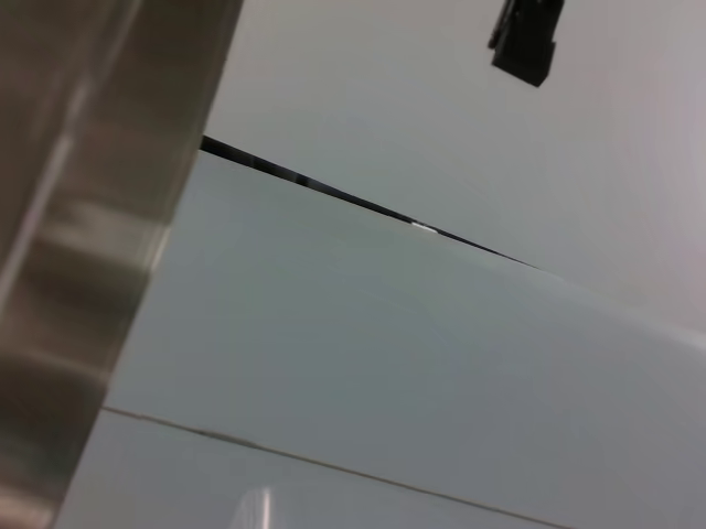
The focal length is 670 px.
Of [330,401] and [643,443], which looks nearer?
[330,401]

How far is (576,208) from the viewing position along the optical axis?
0.83 metres

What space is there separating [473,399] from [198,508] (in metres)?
0.30

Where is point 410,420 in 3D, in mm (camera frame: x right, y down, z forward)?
(47, 145, 624)

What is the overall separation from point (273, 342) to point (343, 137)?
0.940 ft

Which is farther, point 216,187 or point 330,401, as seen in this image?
point 216,187

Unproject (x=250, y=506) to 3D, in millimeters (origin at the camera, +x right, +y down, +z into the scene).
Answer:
(-82, 181, 505)

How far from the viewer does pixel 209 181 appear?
2.600 ft

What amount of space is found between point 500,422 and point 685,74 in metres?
0.42

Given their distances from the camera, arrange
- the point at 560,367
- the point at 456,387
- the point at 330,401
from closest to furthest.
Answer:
the point at 330,401 → the point at 456,387 → the point at 560,367

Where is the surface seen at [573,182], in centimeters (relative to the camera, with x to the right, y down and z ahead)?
(25.6, -10.1, 80.8)

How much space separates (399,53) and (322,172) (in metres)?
0.18

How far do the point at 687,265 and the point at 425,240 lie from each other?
34.1 cm

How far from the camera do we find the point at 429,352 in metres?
0.71

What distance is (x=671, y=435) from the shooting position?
743 mm

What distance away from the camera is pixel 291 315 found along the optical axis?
0.67m

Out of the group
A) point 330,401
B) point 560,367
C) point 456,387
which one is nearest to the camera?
point 330,401

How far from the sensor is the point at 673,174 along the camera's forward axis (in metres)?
0.79

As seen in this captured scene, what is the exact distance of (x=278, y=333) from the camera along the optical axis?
2.121ft

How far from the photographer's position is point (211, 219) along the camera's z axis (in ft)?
2.43

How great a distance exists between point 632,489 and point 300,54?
0.57 m

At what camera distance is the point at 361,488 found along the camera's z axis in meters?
0.55

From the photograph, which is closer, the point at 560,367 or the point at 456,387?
the point at 456,387
